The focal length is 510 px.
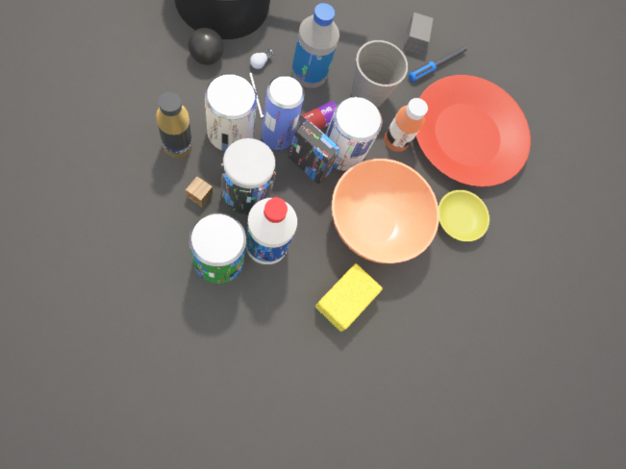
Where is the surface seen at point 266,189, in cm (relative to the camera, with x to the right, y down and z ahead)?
(-6.6, -6.3, 73.7)

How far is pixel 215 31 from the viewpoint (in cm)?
87.9

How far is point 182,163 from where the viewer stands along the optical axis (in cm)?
81.7

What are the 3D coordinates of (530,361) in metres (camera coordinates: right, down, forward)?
(0.346, 0.203, 0.808)

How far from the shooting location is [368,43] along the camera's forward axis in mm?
836

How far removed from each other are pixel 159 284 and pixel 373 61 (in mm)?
507

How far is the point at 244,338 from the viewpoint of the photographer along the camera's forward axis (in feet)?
2.46

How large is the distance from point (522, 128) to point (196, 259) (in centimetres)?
62.1

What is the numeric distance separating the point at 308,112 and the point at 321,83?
0.265 feet

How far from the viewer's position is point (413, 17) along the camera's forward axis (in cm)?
93.6

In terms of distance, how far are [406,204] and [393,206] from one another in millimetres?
21

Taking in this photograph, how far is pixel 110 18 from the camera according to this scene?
87.6 centimetres

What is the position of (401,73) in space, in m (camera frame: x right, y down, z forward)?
(0.145, -0.263, 0.848)

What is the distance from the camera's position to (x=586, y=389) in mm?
809

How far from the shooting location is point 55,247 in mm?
746

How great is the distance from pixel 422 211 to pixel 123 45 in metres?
0.56

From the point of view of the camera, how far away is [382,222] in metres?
0.84
